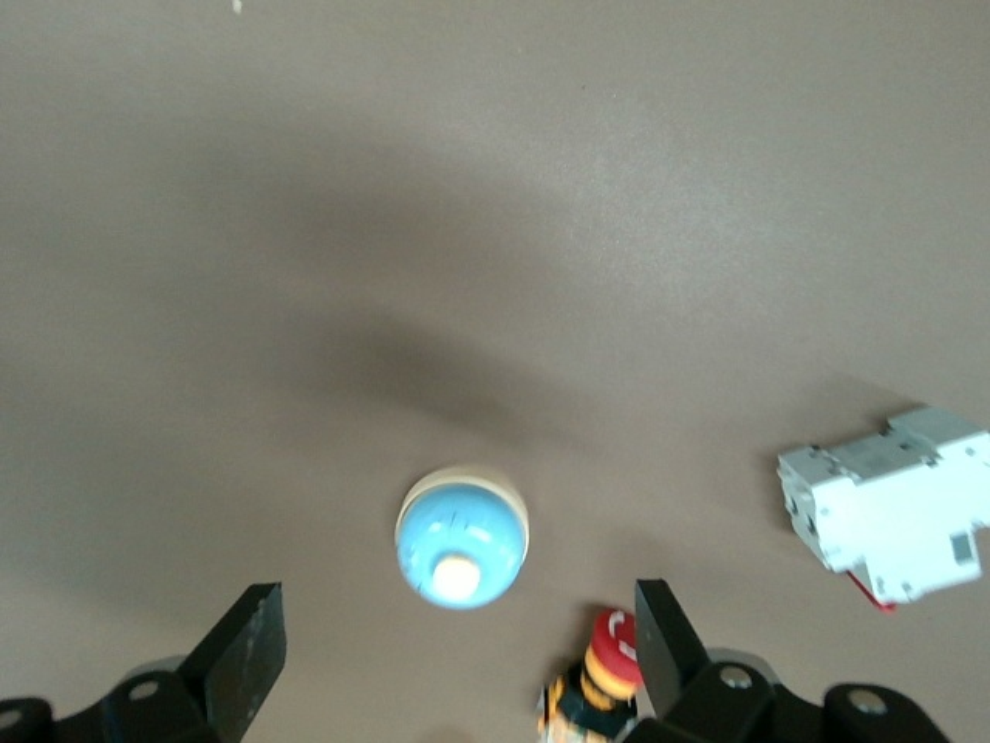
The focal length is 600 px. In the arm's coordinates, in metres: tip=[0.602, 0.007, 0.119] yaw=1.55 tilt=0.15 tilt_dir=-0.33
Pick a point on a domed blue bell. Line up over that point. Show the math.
Domed blue bell: at (461, 539)
Where the gripper would land: (484, 435)
Error right in the image ≈ -0.008 m
Error up in the image ≈ -0.034 m
Image right, in the arm's axes = (cos(yaw), sin(yaw)) = (cos(1.55), sin(1.55)) = (0.021, 1.000)
Image up, in the arm's axes = (-sin(yaw), cos(yaw)) = (-1.000, 0.021)
Move = error right · image right + error up · image up = -0.008 · (0.021, 1.000) + (-0.034) · (-1.000, 0.021) = (0.034, -0.009) m
New position = tip + move = (0.602, 0.007) + (0.034, -0.009) = (0.636, -0.002) m
Length of the move = √(0.034² + (-0.009)²) = 0.035 m
Lined up already (within 0.02 m)? 0.035 ≥ 0.02, so no
